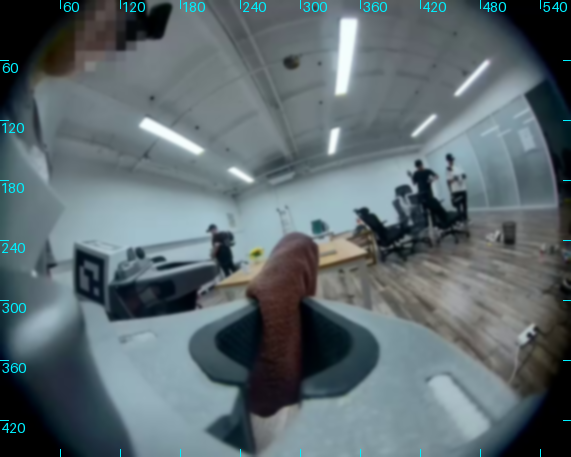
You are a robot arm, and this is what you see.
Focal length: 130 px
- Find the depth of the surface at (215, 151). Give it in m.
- 2.72 meters
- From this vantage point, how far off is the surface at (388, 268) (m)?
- 1.80 meters
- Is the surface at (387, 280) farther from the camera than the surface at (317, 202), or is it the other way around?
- the surface at (317, 202)
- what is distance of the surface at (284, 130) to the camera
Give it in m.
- 3.04 meters
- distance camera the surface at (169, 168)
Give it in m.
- 2.30 meters
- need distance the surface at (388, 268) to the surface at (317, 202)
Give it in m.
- 3.39 meters
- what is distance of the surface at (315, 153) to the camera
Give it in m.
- 4.26 meters
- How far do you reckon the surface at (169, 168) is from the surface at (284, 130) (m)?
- 2.91 meters
